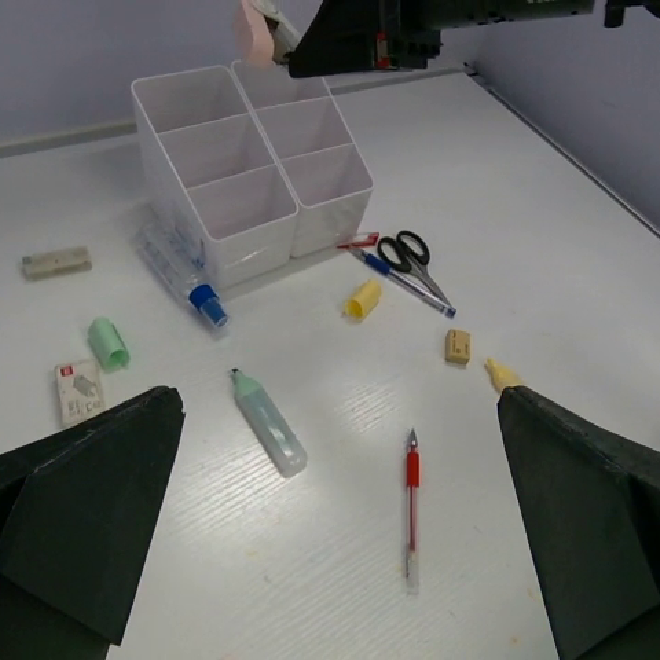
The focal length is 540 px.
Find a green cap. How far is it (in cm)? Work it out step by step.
Position in the image: (103, 337)
Opposite edges: (95, 320), (118, 366)
Span in the image = √((118 - 95)² + (366 - 320)²) = 51 px
Real span ≈ 4.3 cm
Depth = focal length · real span / span in the image = 540 · 4.3 / 51 = 45.5 cm
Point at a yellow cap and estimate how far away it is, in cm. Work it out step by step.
Position in the image: (360, 303)
Opposite edges: (348, 315), (380, 284)
Span in the image = √((380 - 348)² + (315 - 284)²) = 45 px
Real span ≈ 4.5 cm
Depth = focal length · real span / span in the image = 540 · 4.5 / 45 = 54.0 cm
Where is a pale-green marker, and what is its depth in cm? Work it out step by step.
Position in the image: (256, 406)
Opposite edges: (231, 370), (299, 471)
Span in the image = √((299 - 231)² + (471 - 370)²) = 122 px
Real span ≈ 10.6 cm
Depth = focal length · real span / span in the image = 540 · 10.6 / 122 = 46.9 cm
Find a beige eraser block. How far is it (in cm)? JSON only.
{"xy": [458, 340], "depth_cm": 53.8}
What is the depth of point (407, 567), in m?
0.409
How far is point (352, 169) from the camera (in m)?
0.566
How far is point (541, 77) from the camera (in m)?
0.858
